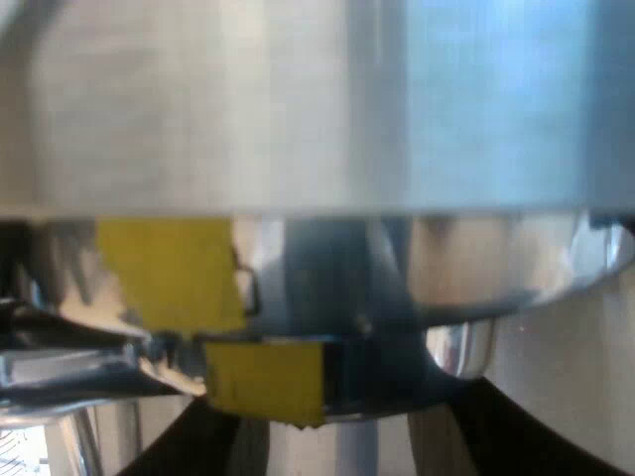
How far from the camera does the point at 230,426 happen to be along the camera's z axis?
0.083 metres

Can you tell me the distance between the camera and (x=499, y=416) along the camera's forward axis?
79 mm

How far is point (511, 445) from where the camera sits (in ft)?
0.240

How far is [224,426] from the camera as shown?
82 millimetres

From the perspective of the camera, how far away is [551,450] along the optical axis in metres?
0.072

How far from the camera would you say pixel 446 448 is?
3.52 inches

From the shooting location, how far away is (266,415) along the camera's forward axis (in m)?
0.071

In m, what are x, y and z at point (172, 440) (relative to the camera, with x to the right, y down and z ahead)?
(-0.019, 0.024, 0.077)

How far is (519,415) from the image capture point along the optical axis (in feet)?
0.264

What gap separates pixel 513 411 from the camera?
0.081 metres
